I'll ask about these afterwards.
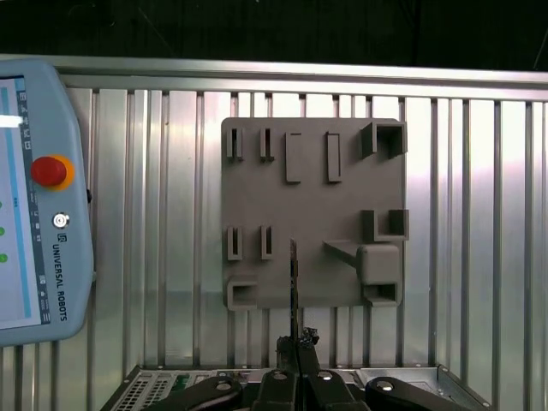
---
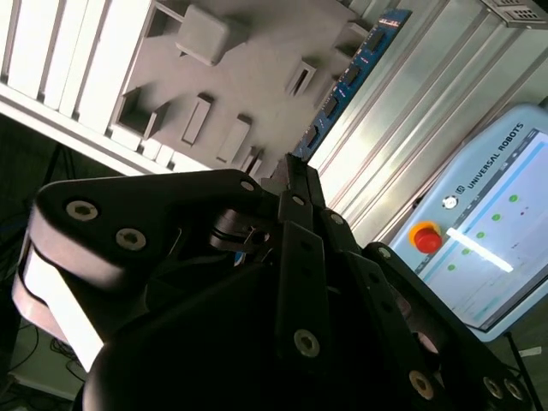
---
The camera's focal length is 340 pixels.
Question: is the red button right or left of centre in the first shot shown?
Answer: left

